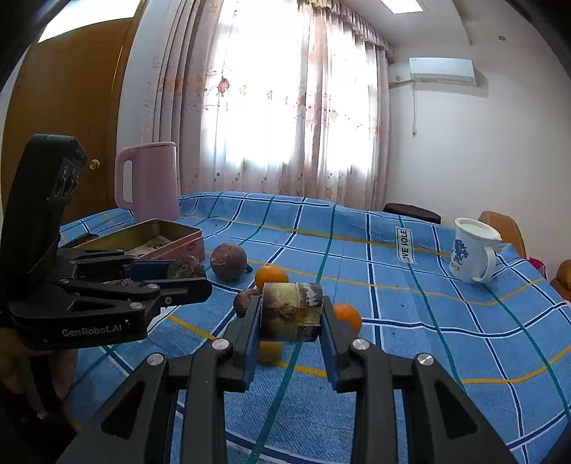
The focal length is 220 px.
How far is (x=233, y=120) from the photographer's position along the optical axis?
1.105 m

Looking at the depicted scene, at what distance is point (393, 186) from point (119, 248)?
8.706 ft

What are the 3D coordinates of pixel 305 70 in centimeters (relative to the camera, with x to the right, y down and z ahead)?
(12.3, -124.8, 119.1)

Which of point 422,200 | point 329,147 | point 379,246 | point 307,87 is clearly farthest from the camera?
point 422,200

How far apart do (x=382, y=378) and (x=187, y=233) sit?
35.7cm

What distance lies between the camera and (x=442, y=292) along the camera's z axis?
0.262 metres

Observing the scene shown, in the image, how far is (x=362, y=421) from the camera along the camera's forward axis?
0.042 meters

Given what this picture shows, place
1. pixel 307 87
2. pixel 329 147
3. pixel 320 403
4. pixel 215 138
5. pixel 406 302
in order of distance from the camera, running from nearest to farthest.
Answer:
pixel 320 403
pixel 406 302
pixel 215 138
pixel 307 87
pixel 329 147

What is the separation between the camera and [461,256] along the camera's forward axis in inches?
11.53

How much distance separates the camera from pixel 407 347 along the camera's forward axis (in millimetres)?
171

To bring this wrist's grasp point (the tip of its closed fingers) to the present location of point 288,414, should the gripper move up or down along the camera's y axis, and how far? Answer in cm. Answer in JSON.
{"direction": "down", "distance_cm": 7.9}

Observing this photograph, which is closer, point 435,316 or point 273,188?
point 435,316

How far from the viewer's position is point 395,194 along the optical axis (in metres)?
2.331

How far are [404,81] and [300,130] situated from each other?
70.69 inches

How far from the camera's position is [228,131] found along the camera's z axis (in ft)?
3.647

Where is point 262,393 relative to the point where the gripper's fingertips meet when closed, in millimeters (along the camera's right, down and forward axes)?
(-19, 72, 4)

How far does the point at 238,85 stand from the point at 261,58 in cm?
29.7

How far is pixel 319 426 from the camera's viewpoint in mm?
108

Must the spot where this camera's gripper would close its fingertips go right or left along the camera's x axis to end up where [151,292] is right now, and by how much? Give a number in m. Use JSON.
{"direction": "left", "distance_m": 0.080}

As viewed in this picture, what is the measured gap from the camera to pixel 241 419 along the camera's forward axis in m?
0.111

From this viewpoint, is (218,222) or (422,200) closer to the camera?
(218,222)

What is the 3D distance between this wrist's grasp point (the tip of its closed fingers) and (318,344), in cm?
8.2

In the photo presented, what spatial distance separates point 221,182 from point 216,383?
1.260m

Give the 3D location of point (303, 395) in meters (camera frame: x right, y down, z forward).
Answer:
(0.011, 0.110, 0.133)

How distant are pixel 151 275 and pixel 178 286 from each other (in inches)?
1.82

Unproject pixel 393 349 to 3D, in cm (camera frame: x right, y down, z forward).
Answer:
(9.9, 9.7, 17.2)

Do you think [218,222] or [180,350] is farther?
[218,222]
